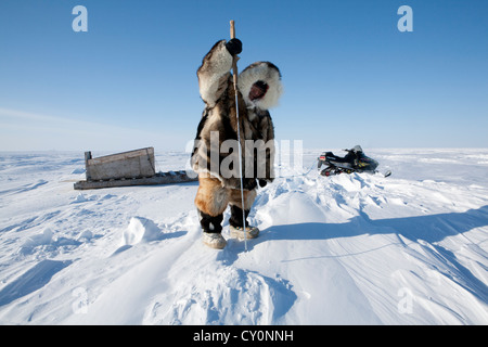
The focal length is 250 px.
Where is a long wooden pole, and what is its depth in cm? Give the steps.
Pixel: (239, 133)
Endpoints: (232, 21), (245, 251)
Span in the image = √((245 − 232)² + (251 − 21)²) = 230 px
Real span ≈ 213.7 cm
Distance from the camera = focal length × real span ÷ span in the image = 250 × 213.7 ÷ 230 = 232.3 cm
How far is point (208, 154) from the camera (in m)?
2.267
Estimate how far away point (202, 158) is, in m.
2.285
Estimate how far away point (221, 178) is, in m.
2.286
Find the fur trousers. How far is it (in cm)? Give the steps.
Pixel: (219, 203)
Endpoints: (195, 200), (249, 208)
Span in the image = √((249 − 195)² + (208 − 200)²) = 55 px
Real span ≈ 53.4 cm
Distance from the camera = focal length × real span ÷ span in the image = 250 × 53.4 ÷ 55 = 242.7 cm
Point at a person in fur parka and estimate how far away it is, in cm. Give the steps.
Pixel: (226, 140)
Endpoints: (223, 246), (241, 42)
Span in the image = √((241 − 223)² + (246 − 42)²) = 205 px
Real span ≈ 197.2 cm
Distance from the camera = focal length × real span ÷ span in the image = 250 × 197.2 ÷ 205 = 240.5 cm
